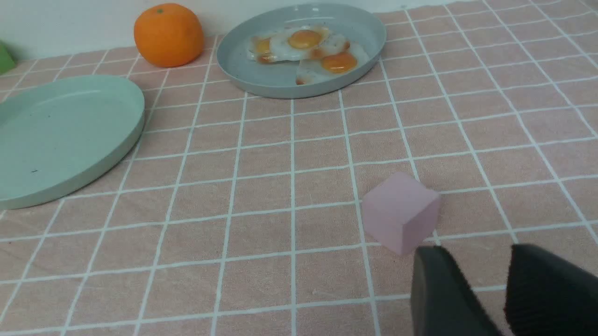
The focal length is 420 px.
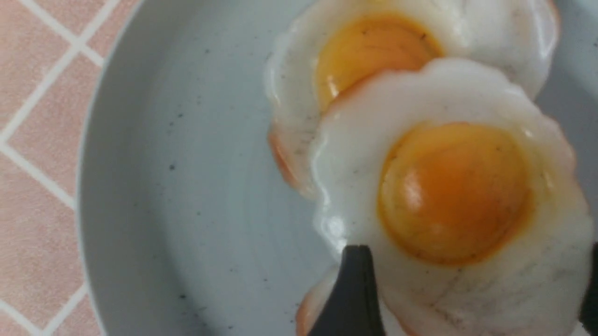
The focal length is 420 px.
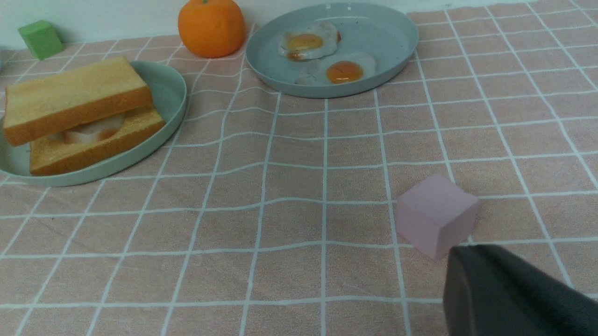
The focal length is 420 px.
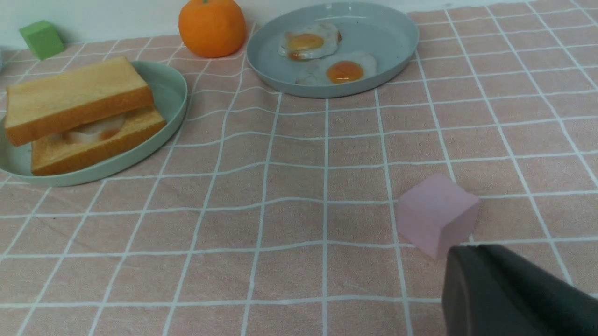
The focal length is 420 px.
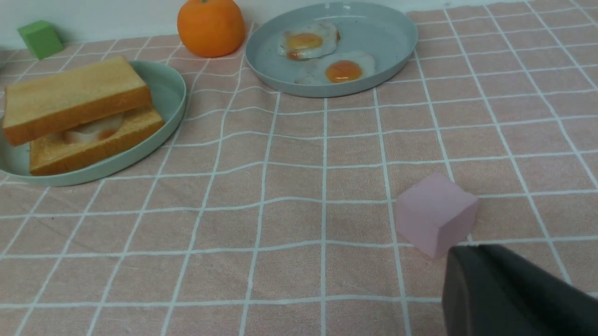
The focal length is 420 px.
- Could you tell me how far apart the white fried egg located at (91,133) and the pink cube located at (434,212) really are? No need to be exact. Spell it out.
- twelve inches
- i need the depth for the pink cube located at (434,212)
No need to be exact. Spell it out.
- ten inches
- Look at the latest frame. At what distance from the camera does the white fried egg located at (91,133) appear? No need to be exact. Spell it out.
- fifteen inches
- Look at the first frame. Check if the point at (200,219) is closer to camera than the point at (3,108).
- yes
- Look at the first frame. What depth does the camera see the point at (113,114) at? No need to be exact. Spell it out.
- seventeen inches
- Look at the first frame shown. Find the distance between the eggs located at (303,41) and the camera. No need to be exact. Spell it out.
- nineteen inches
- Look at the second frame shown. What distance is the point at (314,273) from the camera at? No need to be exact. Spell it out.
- five inches
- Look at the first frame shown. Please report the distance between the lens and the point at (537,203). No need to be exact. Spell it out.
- eleven inches
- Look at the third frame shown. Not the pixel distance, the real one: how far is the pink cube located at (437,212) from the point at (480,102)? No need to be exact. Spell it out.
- seven inches
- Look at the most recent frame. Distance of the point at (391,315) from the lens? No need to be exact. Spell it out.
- ten inches
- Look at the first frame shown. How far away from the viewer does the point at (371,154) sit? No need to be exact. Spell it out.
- fourteen inches
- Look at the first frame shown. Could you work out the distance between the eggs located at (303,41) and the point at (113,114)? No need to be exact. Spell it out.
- eight inches
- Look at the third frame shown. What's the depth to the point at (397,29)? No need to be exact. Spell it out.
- nineteen inches
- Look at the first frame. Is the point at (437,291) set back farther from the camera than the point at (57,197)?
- no
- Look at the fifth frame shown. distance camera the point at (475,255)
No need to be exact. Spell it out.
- four inches
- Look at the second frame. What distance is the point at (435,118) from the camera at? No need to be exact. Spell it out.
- four inches
